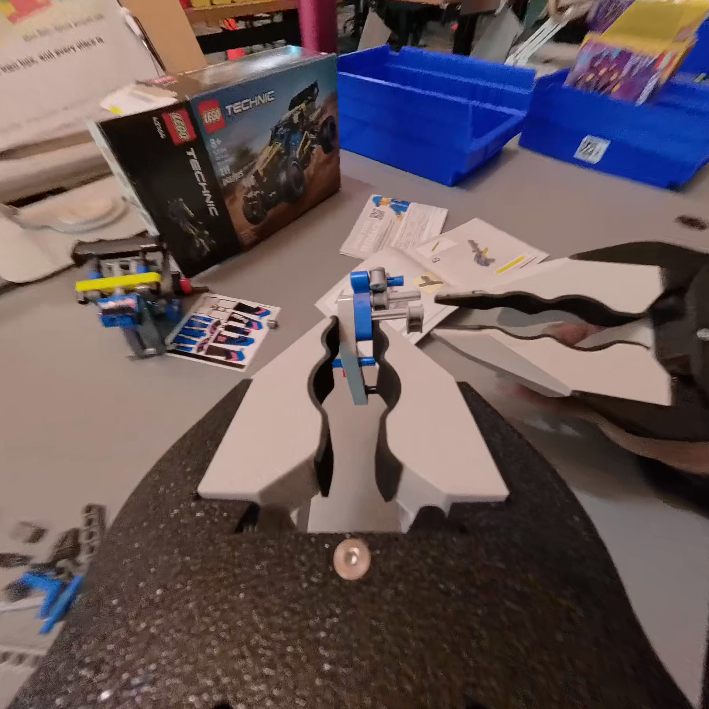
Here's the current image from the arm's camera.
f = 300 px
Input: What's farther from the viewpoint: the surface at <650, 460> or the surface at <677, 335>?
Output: That would be the surface at <650, 460>.
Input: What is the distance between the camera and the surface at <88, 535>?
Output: 17.5 cm, roughly.
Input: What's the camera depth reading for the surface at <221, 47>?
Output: 138.9 cm, roughly.
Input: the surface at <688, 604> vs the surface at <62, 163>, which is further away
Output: It's the surface at <62, 163>.
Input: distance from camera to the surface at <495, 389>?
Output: Depth: 24.6 cm.
